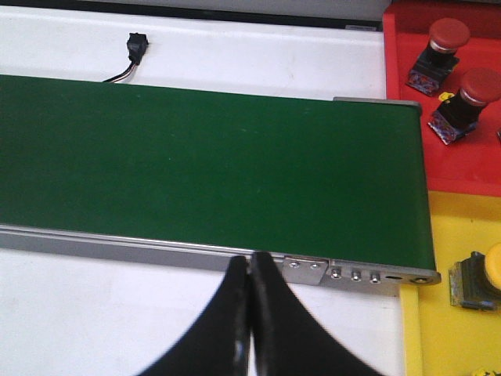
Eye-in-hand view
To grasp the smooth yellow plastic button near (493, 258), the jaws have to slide right.
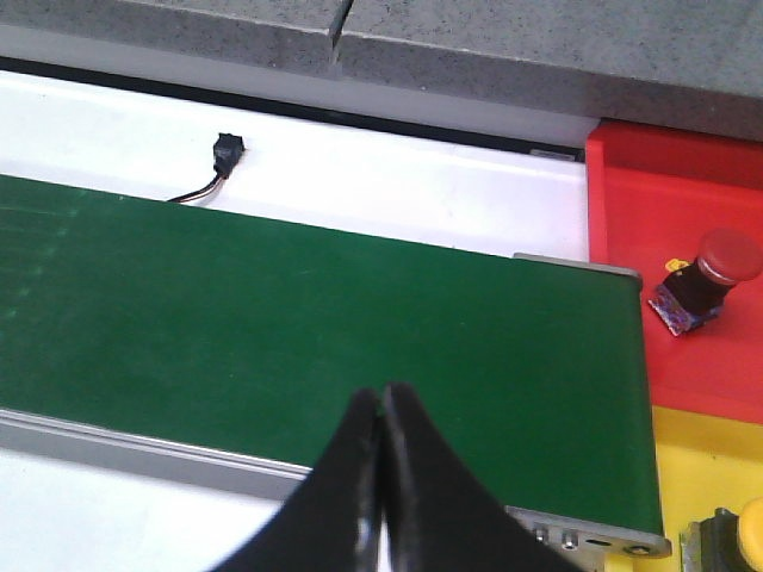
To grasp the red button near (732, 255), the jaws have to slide right.
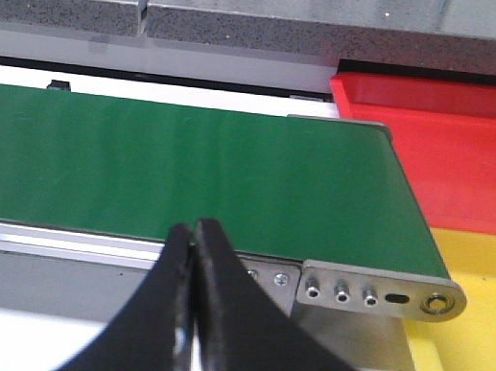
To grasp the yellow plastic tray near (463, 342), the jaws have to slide right.
